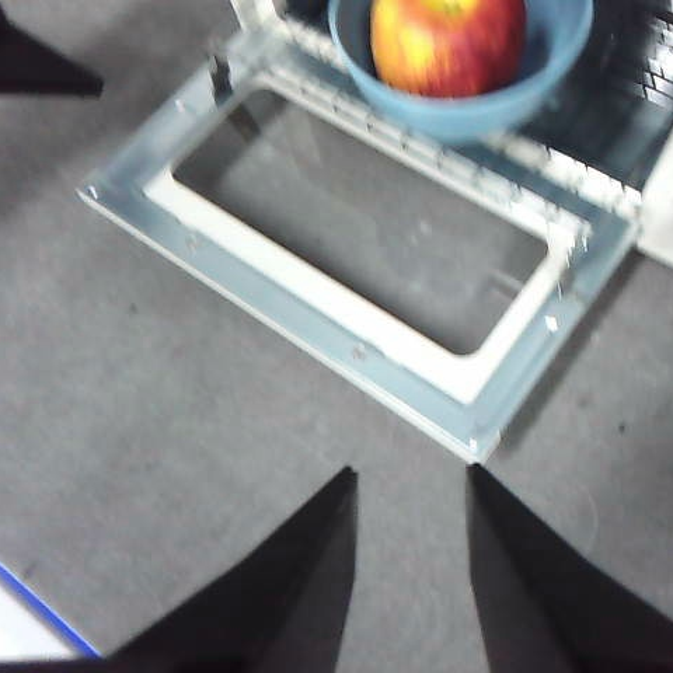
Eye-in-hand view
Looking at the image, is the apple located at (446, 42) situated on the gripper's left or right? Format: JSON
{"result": "right"}
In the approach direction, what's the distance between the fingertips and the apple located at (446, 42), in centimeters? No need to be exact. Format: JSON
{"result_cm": 22}
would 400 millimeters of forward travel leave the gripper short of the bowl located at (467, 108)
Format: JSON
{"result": false}
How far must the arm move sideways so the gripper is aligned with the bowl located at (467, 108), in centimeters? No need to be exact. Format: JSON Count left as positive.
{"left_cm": -3}
